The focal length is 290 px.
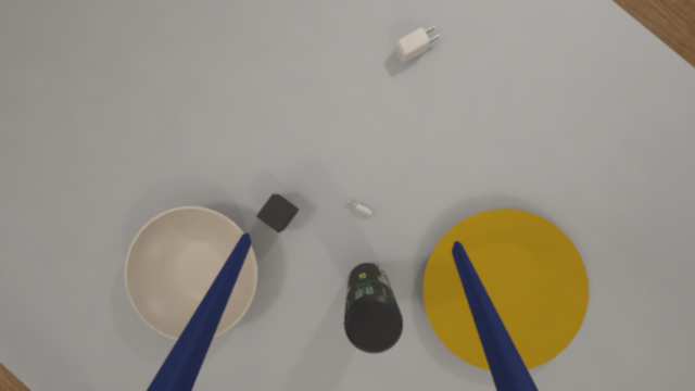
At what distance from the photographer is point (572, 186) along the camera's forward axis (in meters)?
0.38

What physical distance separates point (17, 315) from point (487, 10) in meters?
0.76

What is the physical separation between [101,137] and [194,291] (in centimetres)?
24.9

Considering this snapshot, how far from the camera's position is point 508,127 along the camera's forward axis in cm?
38.7

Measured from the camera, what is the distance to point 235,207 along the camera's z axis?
39.7 centimetres

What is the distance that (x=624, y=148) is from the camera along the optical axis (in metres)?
0.38

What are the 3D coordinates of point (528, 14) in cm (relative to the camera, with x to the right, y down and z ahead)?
(24.0, -24.0, 38.7)

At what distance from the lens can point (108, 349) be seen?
1.315ft

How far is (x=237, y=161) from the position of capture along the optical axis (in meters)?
0.40

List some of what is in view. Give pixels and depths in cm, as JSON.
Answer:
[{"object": "plate", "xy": [516, 282], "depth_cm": 38.2}, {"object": "bowl", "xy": [185, 268], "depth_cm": 39.4}, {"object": "can", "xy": [371, 310], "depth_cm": 25.7}, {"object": "block", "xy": [277, 213], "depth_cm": 36.0}, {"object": "plug", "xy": [361, 207], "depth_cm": 38.3}]

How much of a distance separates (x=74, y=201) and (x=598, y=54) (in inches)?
28.92

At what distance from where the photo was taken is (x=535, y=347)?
0.37m

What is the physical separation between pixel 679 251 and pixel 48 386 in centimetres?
86.7

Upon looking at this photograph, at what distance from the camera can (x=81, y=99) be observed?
403mm

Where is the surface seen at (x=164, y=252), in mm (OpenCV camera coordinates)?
(-244, 76, 390)
